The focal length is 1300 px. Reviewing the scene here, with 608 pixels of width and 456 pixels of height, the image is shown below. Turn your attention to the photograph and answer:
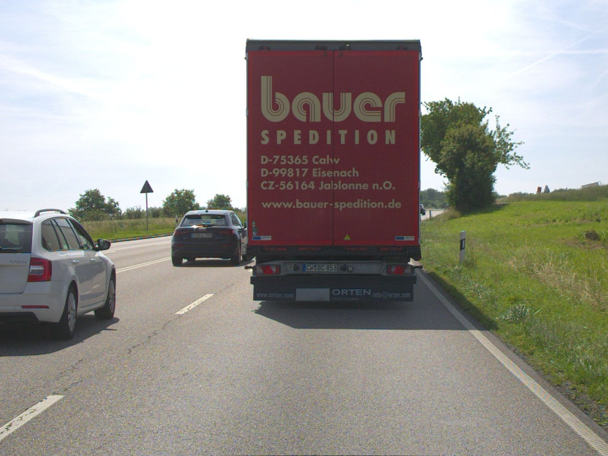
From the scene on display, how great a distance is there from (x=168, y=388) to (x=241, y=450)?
9.75ft

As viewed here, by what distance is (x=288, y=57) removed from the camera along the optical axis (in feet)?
60.9

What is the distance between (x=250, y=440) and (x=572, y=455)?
80.7 inches

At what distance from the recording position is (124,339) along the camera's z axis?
1481 cm

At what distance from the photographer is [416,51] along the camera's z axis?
60.7 feet

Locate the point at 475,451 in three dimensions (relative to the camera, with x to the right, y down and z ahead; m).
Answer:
(1.07, 1.39, 8.14)

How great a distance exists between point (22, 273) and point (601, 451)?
6.75 m

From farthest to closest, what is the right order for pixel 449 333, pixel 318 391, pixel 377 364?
pixel 449 333, pixel 377 364, pixel 318 391

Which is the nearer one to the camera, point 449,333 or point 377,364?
point 377,364

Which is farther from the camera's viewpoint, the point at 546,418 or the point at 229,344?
the point at 229,344

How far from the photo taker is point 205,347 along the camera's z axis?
14.0m

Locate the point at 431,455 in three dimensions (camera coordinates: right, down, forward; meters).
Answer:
(0.78, 1.38, 7.98)

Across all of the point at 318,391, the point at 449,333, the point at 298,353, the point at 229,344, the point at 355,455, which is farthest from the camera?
the point at 449,333

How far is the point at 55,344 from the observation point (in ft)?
44.4

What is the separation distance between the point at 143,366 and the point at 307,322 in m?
4.85

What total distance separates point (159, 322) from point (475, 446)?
9180 millimetres

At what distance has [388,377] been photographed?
11.5 meters

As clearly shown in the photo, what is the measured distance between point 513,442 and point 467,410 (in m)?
1.34

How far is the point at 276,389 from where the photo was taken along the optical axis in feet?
35.6

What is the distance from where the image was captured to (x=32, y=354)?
43.6 ft

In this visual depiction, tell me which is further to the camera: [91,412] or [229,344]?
[229,344]

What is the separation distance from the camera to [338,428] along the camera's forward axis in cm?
893

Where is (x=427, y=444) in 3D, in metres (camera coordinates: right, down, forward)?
(0.79, 1.38, 8.34)
